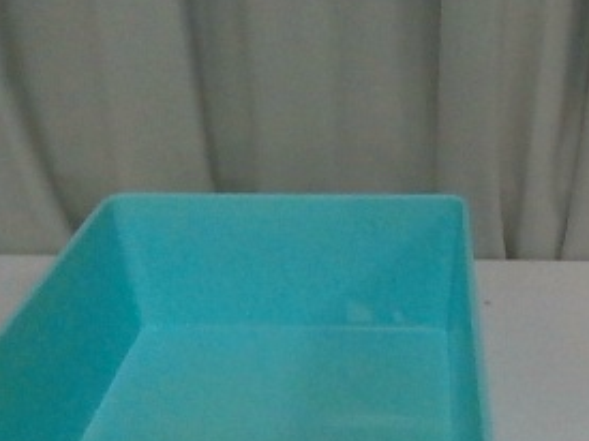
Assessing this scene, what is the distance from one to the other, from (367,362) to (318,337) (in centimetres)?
5.1

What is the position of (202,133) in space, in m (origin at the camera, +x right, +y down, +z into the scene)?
(-0.064, -0.061, 0.636)

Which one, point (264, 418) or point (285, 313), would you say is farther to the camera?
point (285, 313)

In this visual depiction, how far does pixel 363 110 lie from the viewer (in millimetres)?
624

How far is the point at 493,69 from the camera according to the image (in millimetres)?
586

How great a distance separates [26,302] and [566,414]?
12.54 inches

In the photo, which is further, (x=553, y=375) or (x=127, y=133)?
(x=127, y=133)

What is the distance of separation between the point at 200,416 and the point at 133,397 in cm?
5.3

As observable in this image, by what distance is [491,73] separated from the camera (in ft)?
1.93

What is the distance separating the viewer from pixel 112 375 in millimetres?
568

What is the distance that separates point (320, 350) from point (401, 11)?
0.24 m

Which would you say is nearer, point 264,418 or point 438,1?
point 264,418

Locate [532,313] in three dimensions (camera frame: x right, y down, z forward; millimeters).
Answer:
(183, 71, 639)

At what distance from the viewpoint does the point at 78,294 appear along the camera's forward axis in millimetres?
535

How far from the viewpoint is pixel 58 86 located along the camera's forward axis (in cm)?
65.5

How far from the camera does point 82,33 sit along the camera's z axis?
636mm

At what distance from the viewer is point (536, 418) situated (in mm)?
505

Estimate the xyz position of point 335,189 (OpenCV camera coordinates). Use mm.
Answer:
(32, -23, 651)

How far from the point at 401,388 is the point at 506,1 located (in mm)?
265

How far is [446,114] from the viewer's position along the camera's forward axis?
1.985 feet

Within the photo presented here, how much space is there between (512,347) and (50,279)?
310mm
